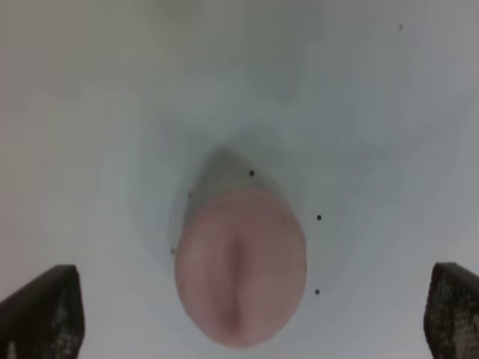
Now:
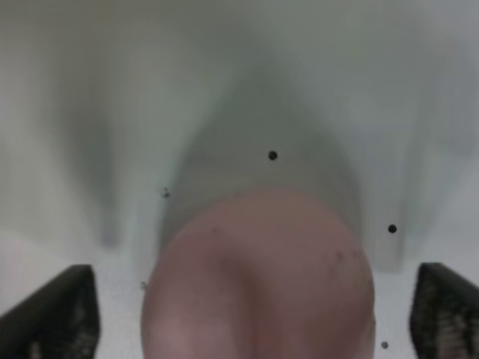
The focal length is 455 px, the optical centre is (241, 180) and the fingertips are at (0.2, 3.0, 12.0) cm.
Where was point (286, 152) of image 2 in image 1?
[259, 171]
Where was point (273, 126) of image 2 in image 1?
[253, 156]
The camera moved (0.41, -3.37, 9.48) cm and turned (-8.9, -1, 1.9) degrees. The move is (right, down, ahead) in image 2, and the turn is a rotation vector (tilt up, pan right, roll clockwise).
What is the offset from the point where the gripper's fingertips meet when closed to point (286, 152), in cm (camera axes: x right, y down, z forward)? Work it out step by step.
Same point in image 1: (259, 171)
Lens distortion: small
With the camera's turn undone = (259, 171) rotated by (8.9, 1, -1.9) degrees = (266, 99)
Parallax in y = 99 − 152 = -53 px
Pixels from centre = 99 − 180 = -81 px
Depth = (focal length × move down − pixels from centre × move ahead) ÷ parallax = (455 × (-3.37) − (-81) × 9.48) ÷ (-53) = (-1533.35 − (-767.88)) ÷ (-53) = -765.47 ÷ (-53) = 14.4 cm
Right of the camera = (x − centre x) × depth ÷ focal length = (286 − 241) × 14.4 ÷ 455 = 1.4 cm
Down from the camera = (y − centre y) × depth ÷ focal length = (152 − 180) × 14.4 ÷ 455 = -0.9 cm
Offset = (right, down, depth) − fingertips = (1.4, -0.9, 14.4) − (0.2, 3.0, 12.0) = (1.2, -3.9, 2.4) cm
Is that point where the fingertips would close? no
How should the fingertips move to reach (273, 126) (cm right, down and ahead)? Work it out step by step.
Same point in image 1: (253, 156)
Lens distortion: small
With the camera's turn undone = (253, 156) rotated by (8.9, 1, -1.9) degrees = (259, 83)
Parallax in y = 83 − 126 = -43 px
Pixels from centre = 83 − 180 = -97 px
Depth = (focal length × move down − pixels from centre × move ahead) ÷ parallax = (455 × (-3.37) − (-97) × 9.48) ÷ (-43) = (-1533.35 − (-919.56)) ÷ (-43) = -613.79 ÷ (-43) = 14.3 cm
Right of the camera = (x − centre x) × depth ÷ focal length = (273 − 241) × 14.3 ÷ 455 = 1.0 cm
Down from the camera = (y − centre y) × depth ÷ focal length = (126 − 180) × 14.3 ÷ 455 = -1.7 cm
Offset = (right, down, depth) − fingertips = (1.0, -1.7, 14.3) − (0.2, 3.0, 12.0) = (0.8, -4.7, 2.3) cm
Is that point where the fingertips would close? no
